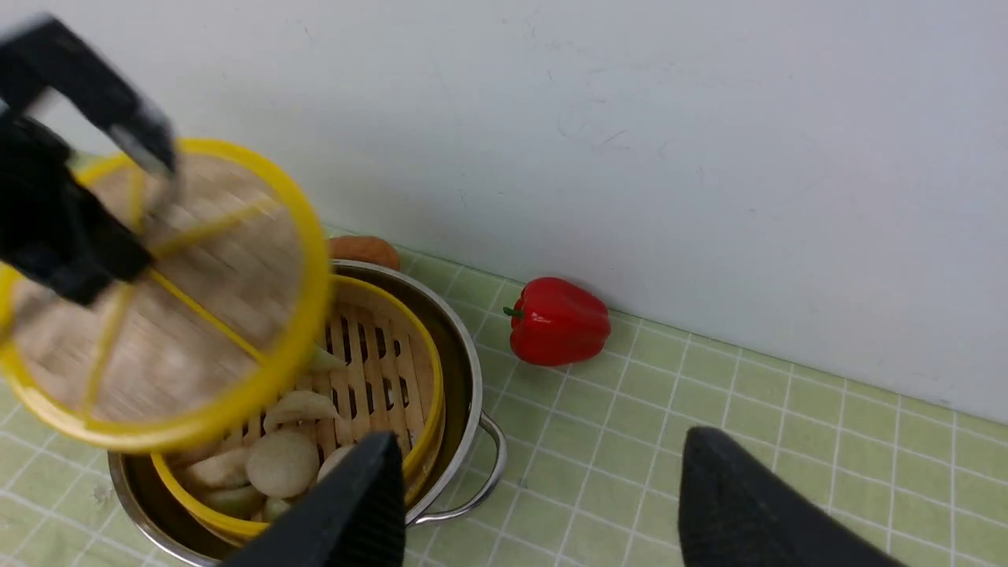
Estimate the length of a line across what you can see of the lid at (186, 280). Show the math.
Real size ~ 23.1 cm
Edges: (108, 448), (248, 151)
Apparent size = sqrt((248 - 108)**2 + (448 - 151)**2) = 328 px
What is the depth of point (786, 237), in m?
0.57
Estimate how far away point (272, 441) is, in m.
0.51
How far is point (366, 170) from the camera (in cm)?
68.1
